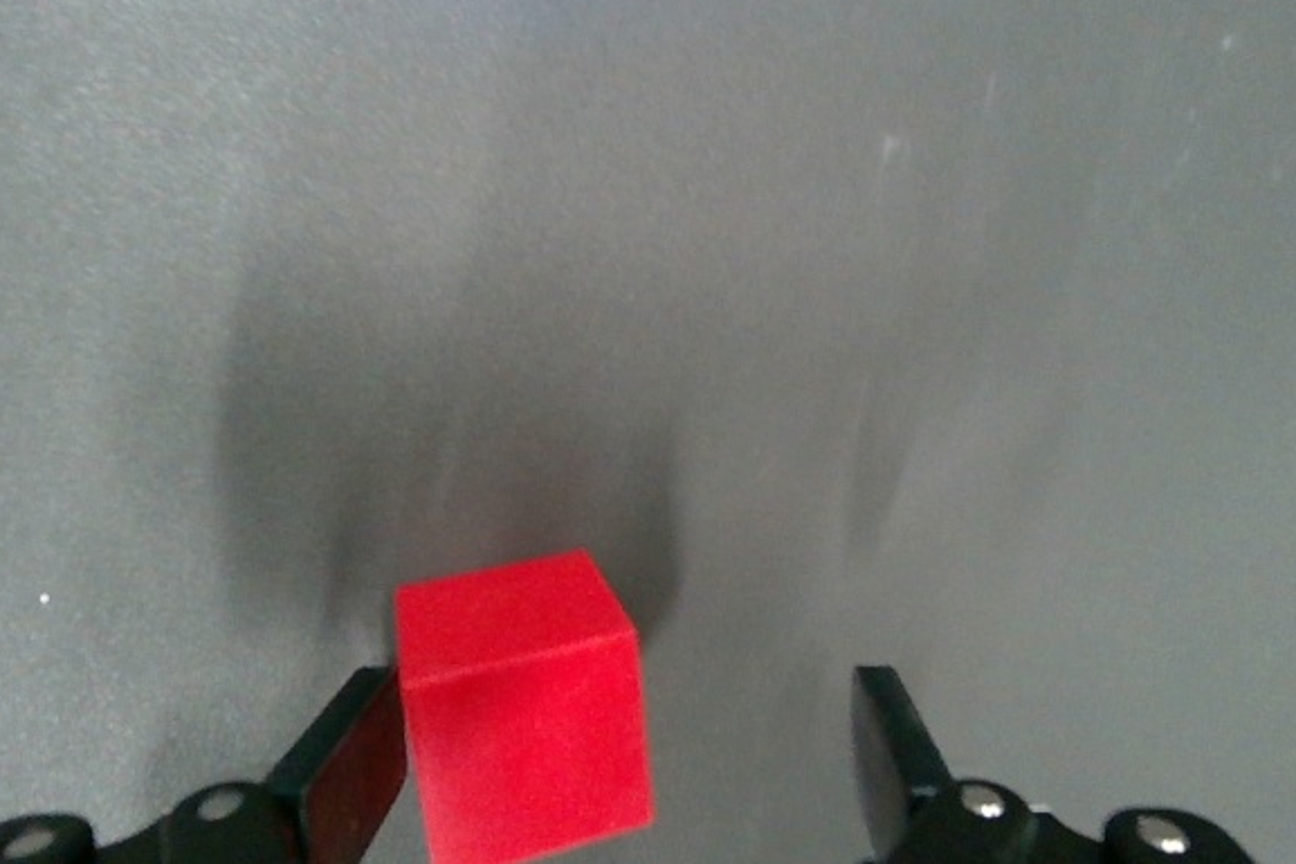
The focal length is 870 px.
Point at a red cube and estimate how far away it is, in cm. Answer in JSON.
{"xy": [517, 654], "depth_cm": 12.0}
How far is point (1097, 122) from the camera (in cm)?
17.6
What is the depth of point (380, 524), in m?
0.147
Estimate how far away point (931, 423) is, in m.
0.177
